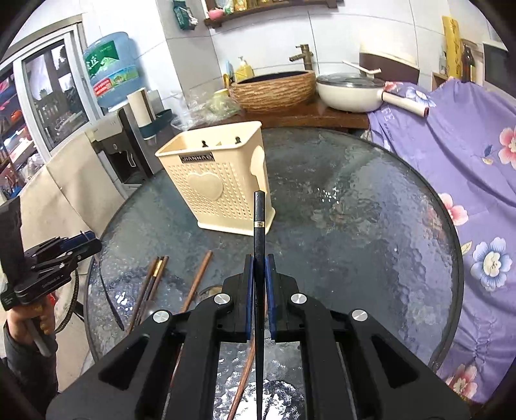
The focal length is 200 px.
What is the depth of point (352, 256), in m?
0.247
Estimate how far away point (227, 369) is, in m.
0.170
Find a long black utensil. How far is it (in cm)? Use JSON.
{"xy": [258, 267], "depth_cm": 11.4}
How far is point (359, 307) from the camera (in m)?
0.194
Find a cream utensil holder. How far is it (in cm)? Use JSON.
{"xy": [217, 178], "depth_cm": 24.3}
